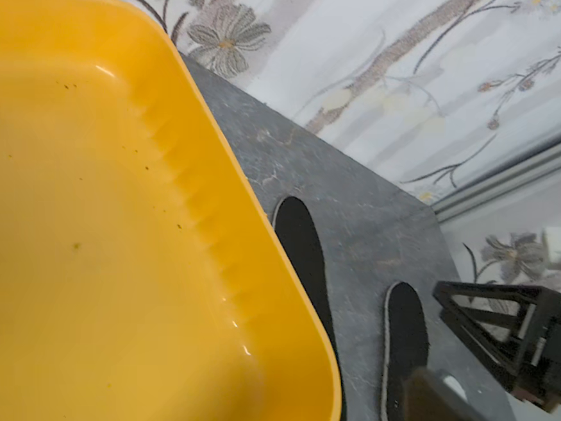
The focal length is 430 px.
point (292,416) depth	13 in
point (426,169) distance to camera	34 in
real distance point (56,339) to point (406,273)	22 in
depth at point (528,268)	34 in
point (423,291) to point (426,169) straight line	10 in
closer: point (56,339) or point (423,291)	point (56,339)
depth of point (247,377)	14 in
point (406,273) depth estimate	28 in
